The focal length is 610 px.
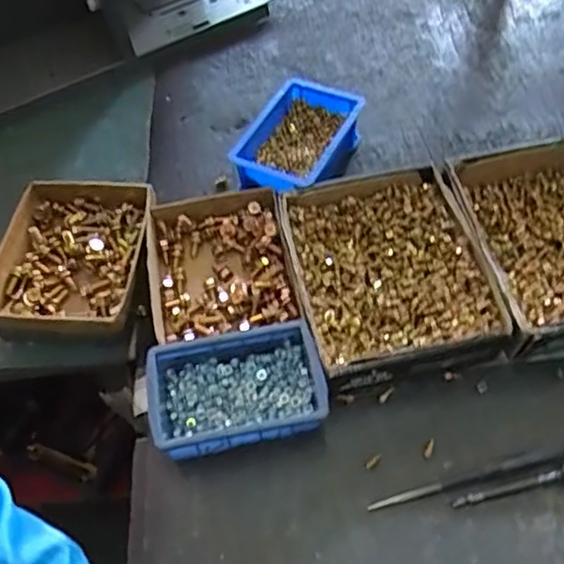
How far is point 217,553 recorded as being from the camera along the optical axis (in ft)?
1.615

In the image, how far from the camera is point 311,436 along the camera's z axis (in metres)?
0.540

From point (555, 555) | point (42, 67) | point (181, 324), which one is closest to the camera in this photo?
point (555, 555)

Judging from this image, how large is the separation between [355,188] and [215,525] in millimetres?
353

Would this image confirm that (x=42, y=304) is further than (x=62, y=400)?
No

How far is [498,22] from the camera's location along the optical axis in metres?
0.876

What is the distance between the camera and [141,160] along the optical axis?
27.82 inches

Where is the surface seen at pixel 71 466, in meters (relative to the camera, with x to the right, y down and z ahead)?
(-0.356, 0.312, 1.026)

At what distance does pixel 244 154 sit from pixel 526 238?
1.008ft

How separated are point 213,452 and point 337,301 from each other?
0.186m

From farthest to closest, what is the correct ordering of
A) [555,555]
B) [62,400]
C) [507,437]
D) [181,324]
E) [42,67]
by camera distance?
[62,400], [42,67], [181,324], [507,437], [555,555]

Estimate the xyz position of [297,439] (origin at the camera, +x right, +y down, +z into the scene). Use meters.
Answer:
(0.014, 0.139, 0.539)

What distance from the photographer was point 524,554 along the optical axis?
0.483 meters

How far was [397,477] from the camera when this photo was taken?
51.8cm

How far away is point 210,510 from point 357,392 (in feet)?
0.542

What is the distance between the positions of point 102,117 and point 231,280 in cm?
31.2

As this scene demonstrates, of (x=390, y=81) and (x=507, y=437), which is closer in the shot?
(x=507, y=437)

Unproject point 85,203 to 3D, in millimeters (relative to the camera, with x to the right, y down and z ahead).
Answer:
(-215, -85, 672)

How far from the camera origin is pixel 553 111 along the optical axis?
0.774 m

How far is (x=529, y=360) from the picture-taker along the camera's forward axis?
57.5cm

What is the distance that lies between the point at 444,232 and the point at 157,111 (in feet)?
1.294

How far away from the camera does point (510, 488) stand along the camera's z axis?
1.656 ft

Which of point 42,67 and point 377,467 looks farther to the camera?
point 42,67
